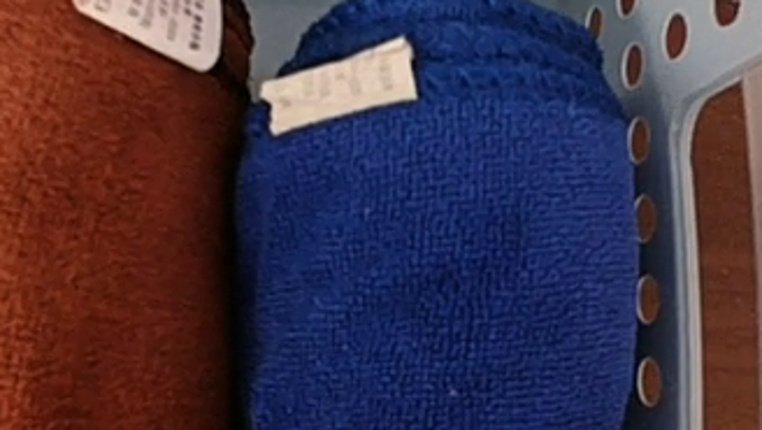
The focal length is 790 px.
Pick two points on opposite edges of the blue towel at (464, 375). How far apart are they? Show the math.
Physical size ≈ 5.7 cm
Edge pixels: (245, 371), (631, 379)
Size in pixels = sqrt((631 - 245)^2 + (379 - 371)^2) = 386 px
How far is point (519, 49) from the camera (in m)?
0.112
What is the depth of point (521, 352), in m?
0.106
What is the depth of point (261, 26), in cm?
16.7
